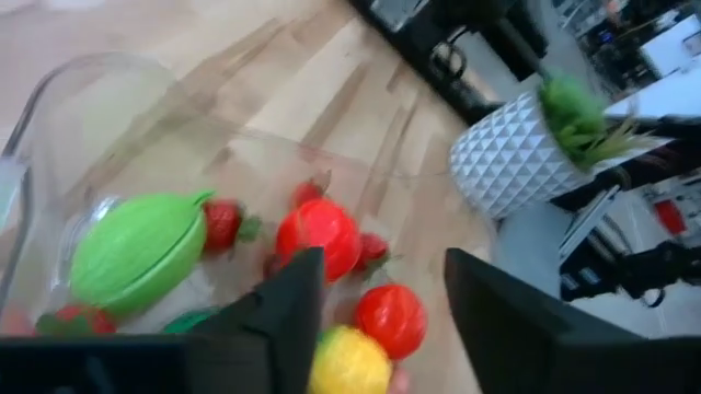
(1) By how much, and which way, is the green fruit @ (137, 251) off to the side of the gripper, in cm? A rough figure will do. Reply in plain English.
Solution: The lateral move that lines the hand up with the green fruit @ (137, 251) is 11 cm to the left.
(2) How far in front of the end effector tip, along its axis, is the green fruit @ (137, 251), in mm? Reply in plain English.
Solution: Looking down the gripper's axis, the fingertips are behind the green fruit @ (137, 251) by 54 mm.
